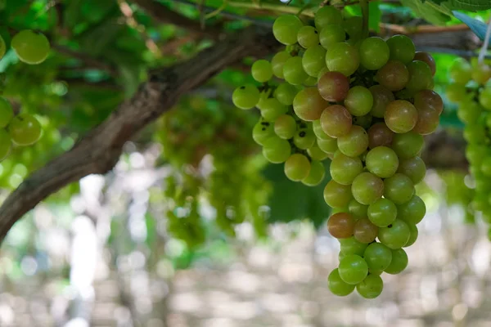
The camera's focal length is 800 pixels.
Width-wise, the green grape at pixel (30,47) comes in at 2 cm.
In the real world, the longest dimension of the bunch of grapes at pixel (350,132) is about 15 cm.
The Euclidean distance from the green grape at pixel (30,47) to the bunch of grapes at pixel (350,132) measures 20 cm.
